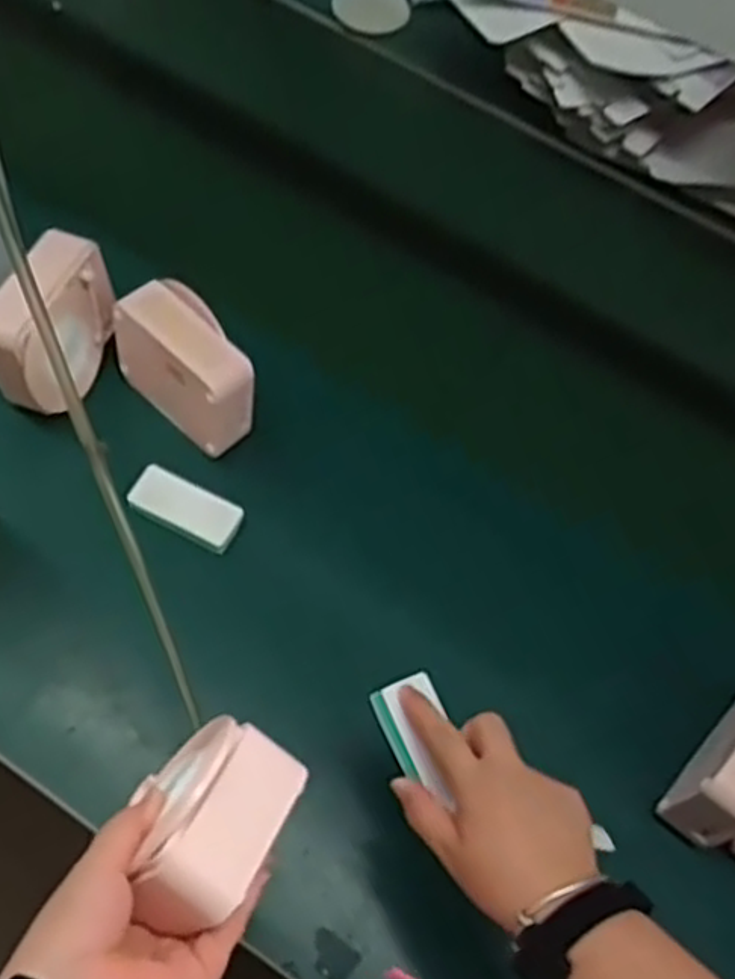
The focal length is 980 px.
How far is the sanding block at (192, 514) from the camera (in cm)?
82.9
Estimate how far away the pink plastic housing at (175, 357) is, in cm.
83.4
